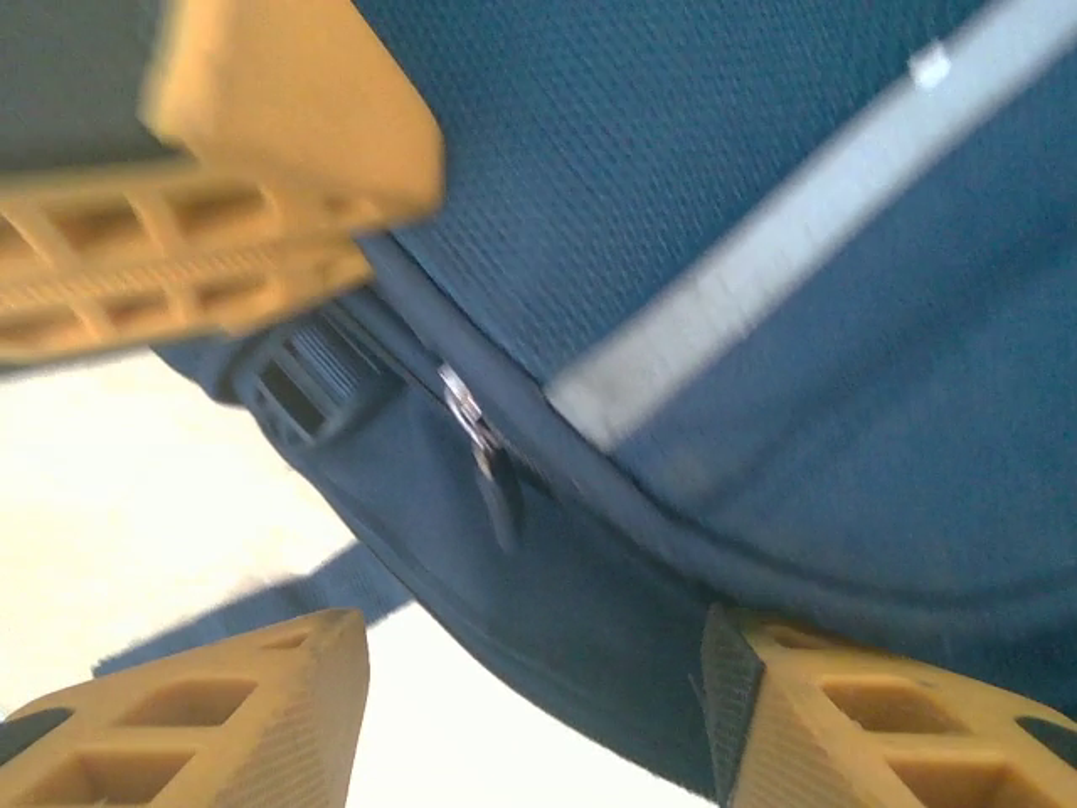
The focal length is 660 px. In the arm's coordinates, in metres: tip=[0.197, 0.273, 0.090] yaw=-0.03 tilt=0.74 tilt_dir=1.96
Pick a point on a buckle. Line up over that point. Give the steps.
Buckle: at (312, 382)
Going straight down, the gripper lands at: (590, 617)
Gap right in the image ≈ -0.057 m
Gap up in the image ≈ 0.045 m
Image right, in the arm's axes = (cos(yaw), sin(yaw)) = (cos(-0.03), sin(-0.03)) = (1.000, -0.030)
Image up, in the arm's axes = (-sin(yaw), cos(yaw)) = (0.030, 1.000)
Move = gap right · image right + gap up · image up = -0.057 · (1.000, -0.030) + 0.045 · (0.030, 1.000) = (-0.056, 0.047) m
Goal = tip + move = (0.197, 0.273) + (-0.056, 0.047) = (0.141, 0.320) m
Length of the move = √((-0.056)² + 0.047²) = 0.073 m
Already lined up (within 0.02 m)? 0.073 ≥ 0.02, so no
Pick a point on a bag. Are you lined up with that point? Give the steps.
Bag: at (724, 335)
Going straight down, the gripper lands at: (590, 617)
Gap right in the image ≈ 0.028 m
Gap up in the image ≈ 0.040 m
Image right, in the arm's axes = (cos(yaw), sin(yaw)) = (cos(-0.03), sin(-0.03)) = (1.000, -0.030)
Image up, in the arm's axes = (-sin(yaw), cos(yaw)) = (0.030, 1.000)
Move = gap right · image right + gap up · image up = 0.028 · (1.000, -0.030) + 0.040 · (0.030, 1.000) = (0.029, 0.039) m
Goal = tip + move = (0.197, 0.273) + (0.029, 0.039) = (0.226, 0.312) m
Length of the move = √(0.029² + 0.039²) = 0.049 m
Lined up (within 0.02 m)? 0.049 ≥ 0.02, so no
